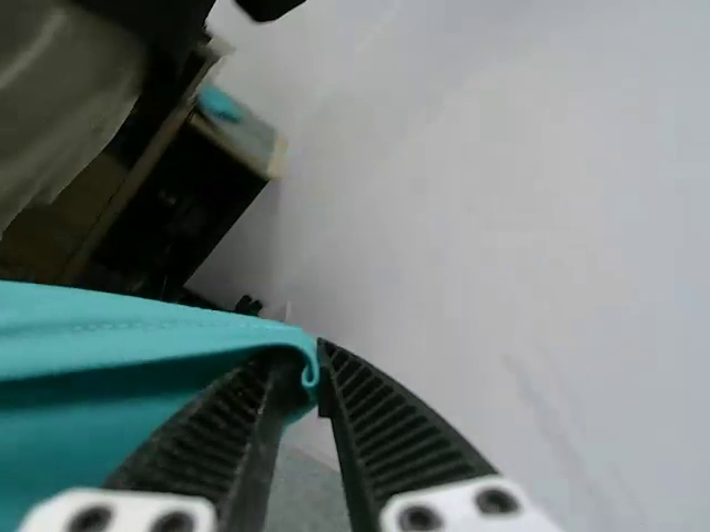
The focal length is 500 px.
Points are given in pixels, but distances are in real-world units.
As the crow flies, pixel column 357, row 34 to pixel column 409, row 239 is 32.0 in.
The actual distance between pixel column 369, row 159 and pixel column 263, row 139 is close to 21.5 in.
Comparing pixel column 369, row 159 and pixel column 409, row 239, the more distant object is pixel column 369, row 159.
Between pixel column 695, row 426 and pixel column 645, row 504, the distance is 2.9 in.
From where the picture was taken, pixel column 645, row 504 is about 15.6 in away.
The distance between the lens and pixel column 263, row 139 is 59.8 in.
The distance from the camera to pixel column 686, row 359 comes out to 16.5 in.
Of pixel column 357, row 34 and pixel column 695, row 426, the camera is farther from pixel column 357, row 34.
